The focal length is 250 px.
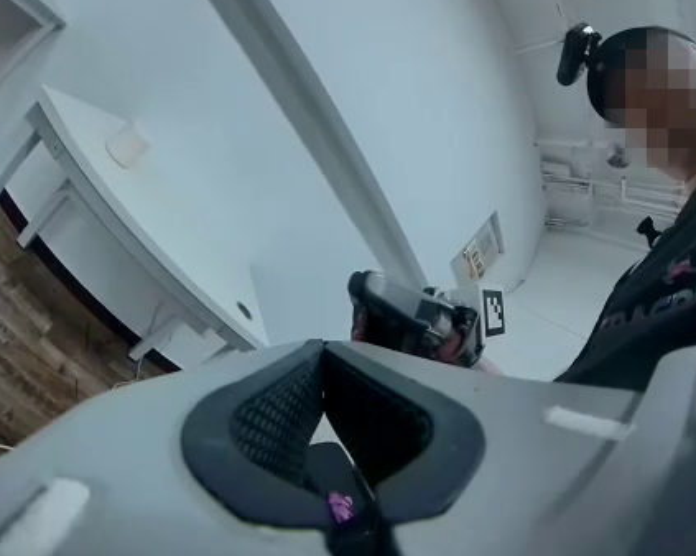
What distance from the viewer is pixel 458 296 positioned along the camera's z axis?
28.8 cm

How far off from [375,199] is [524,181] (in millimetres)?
1415

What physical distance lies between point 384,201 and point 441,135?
50.2 centimetres

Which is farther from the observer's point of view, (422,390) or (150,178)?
(150,178)

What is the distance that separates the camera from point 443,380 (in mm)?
84

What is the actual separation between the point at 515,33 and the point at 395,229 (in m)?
1.686

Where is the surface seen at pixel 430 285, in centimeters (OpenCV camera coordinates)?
(50.4, 5.5, 153.5)

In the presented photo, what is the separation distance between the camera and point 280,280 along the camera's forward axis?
1.216 meters

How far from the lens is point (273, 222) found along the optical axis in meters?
1.076

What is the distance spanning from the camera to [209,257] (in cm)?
69.7

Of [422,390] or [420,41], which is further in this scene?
[420,41]

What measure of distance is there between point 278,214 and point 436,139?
910 millimetres

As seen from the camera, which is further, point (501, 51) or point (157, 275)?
point (501, 51)

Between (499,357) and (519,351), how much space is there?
6.45 inches

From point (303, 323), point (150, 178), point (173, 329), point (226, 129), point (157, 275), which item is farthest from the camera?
point (303, 323)

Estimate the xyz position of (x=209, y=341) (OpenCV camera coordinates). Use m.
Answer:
(-0.693, 0.351, 1.184)

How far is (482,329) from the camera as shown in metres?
0.262

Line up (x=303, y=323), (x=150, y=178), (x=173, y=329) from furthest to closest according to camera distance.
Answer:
(x=303, y=323), (x=173, y=329), (x=150, y=178)

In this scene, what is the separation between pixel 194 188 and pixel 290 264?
0.564 m

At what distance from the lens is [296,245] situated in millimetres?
1177

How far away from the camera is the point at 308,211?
112.8 centimetres

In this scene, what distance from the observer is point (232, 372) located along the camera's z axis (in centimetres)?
8.4

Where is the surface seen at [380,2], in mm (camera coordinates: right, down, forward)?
(198, -1244, 717)
